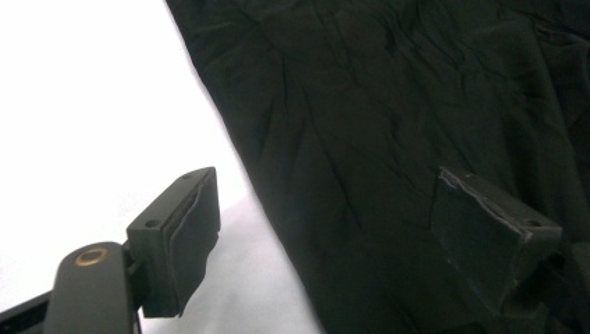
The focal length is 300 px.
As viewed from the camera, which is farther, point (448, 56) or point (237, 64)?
point (448, 56)

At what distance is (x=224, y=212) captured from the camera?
0.400ft

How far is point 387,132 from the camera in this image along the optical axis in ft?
0.50

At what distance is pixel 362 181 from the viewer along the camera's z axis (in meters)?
0.14

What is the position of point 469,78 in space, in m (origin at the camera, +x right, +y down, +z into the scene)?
(0.103, -0.052, 0.177)

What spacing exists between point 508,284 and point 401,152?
9.1 cm

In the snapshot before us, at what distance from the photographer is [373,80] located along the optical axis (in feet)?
0.54

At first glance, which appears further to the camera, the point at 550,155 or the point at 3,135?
the point at 550,155

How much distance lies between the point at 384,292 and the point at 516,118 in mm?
129

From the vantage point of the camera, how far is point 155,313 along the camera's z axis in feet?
0.20

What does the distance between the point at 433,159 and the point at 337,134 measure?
0.05 m

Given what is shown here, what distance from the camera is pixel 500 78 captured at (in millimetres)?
181

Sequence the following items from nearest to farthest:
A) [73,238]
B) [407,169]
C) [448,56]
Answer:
[73,238]
[407,169]
[448,56]

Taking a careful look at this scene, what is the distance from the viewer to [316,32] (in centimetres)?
16.9

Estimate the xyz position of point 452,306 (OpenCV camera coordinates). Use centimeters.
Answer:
(6.5, 5.8, 12.4)

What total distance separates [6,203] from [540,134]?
9.89 inches

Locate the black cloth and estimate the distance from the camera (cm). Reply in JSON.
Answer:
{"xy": [418, 105], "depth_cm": 16.3}

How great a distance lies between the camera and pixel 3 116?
122 mm
